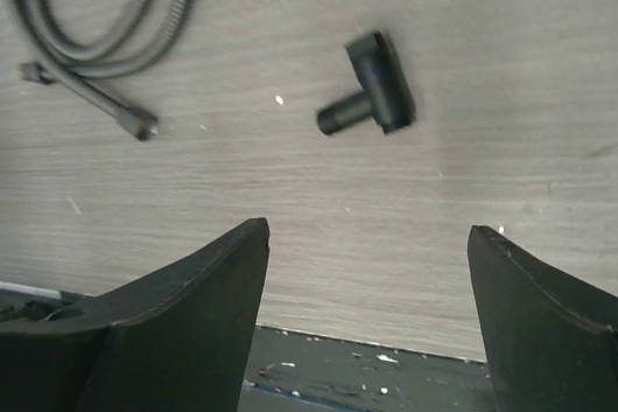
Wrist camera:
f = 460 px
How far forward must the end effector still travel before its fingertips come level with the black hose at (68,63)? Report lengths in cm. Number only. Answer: 25.9
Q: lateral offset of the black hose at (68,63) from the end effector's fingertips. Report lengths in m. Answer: left: 0.276
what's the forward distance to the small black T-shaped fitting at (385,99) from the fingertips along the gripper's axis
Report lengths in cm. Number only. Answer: 14.0
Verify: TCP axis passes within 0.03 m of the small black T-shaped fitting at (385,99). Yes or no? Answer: No.
